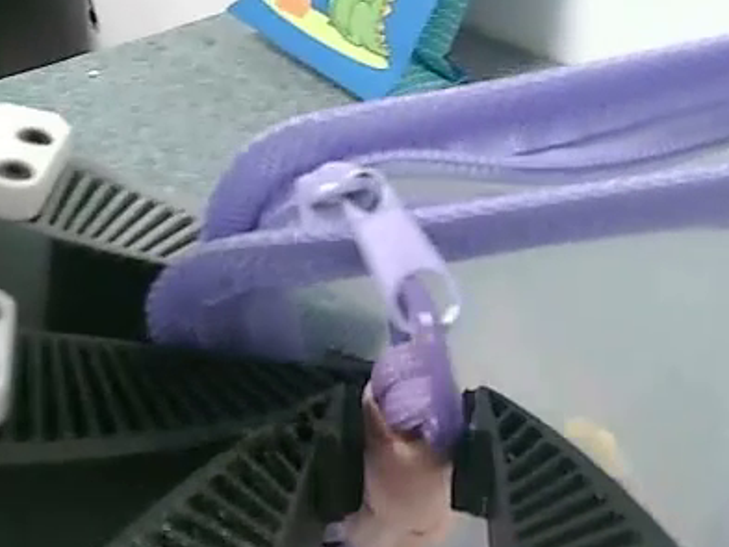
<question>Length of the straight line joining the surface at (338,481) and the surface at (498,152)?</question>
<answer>52 millimetres</answer>
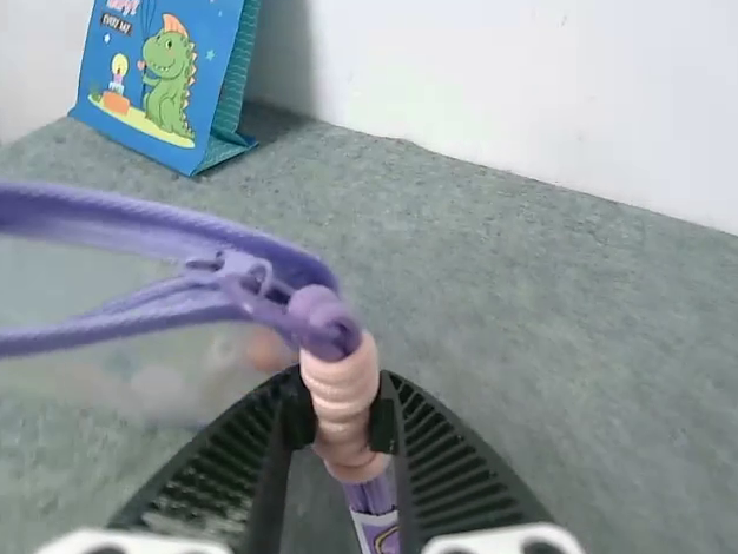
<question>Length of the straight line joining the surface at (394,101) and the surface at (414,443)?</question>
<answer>448 millimetres</answer>
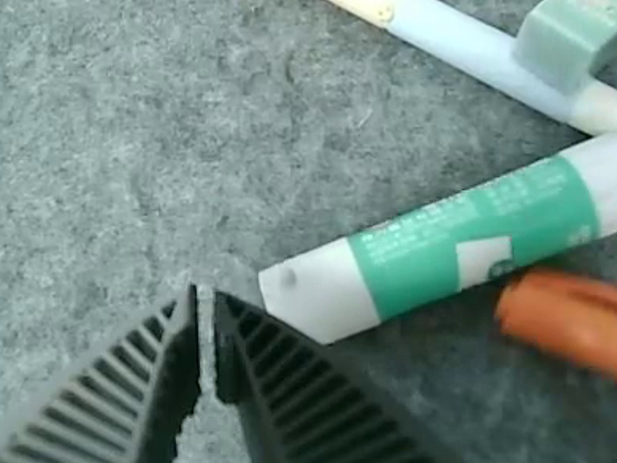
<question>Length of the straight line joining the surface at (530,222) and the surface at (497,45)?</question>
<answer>47 millimetres</answer>
